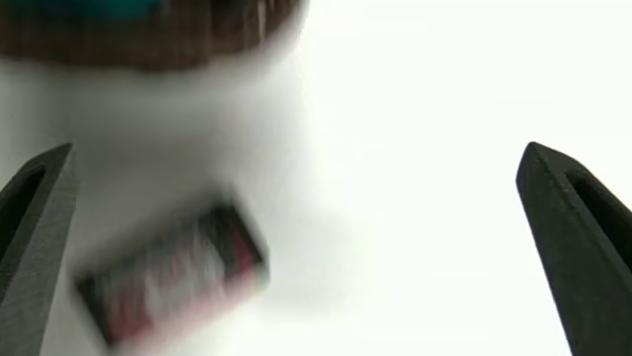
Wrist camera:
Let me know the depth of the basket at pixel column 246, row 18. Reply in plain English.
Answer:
Relative to the camera, the basket at pixel column 246, row 18 sits at a depth of 25.3 cm.
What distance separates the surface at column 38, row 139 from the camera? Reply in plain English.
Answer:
The range from the camera to the surface at column 38, row 139 is 31.5 cm.
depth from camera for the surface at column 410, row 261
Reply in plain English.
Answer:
From where the picture was taken, the surface at column 410, row 261 is about 33.6 cm away.
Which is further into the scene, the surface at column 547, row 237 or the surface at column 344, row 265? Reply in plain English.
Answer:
Between the surface at column 547, row 237 and the surface at column 344, row 265, the more distant from the lens is the surface at column 344, row 265.
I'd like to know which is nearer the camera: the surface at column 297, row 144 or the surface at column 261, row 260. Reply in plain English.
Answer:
Between the surface at column 297, row 144 and the surface at column 261, row 260, the lens is nearest to the surface at column 261, row 260.
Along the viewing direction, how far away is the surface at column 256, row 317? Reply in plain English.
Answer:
The distance from the camera to the surface at column 256, row 317 is 31.6 cm.
